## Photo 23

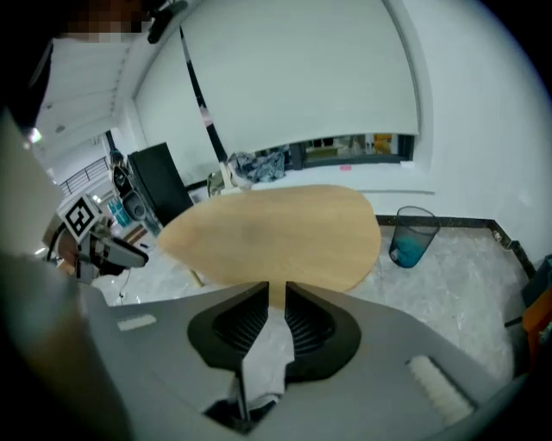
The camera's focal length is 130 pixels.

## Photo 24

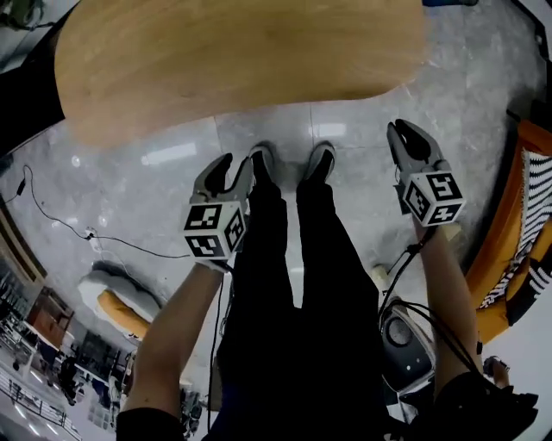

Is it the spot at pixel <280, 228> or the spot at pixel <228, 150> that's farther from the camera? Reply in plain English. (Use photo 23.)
The spot at pixel <228, 150>, I'd say.
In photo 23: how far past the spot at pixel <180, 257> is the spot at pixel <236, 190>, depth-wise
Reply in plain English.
77.0 cm.
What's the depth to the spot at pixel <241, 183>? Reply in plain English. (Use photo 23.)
It's 101.1 cm away.
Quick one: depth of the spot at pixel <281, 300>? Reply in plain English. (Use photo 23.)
That's 19.1 cm.
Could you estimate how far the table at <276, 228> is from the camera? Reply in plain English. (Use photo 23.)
The table at <276, 228> sits about 35.6 cm away.
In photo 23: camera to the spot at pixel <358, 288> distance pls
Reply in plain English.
53.0 cm from the camera.
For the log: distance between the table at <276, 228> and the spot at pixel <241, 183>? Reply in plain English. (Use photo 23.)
Best guess: 77.9 cm.
